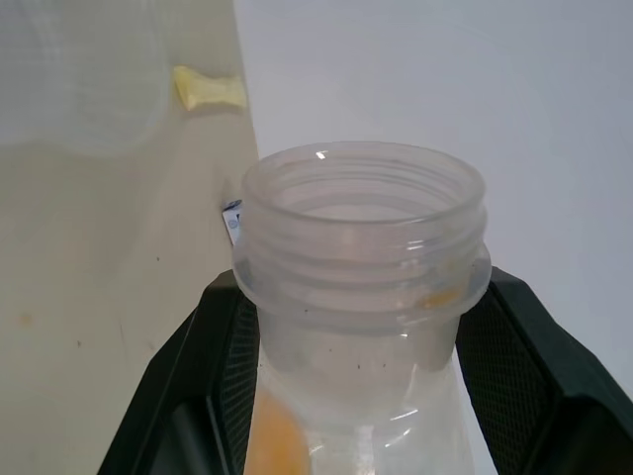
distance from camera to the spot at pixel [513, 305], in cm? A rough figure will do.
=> 7 centimeters
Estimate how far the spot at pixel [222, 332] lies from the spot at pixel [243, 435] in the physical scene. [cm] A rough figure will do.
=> 2 centimeters
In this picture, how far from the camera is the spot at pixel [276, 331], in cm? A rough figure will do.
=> 8 centimeters
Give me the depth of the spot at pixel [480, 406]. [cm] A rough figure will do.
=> 8 centimeters
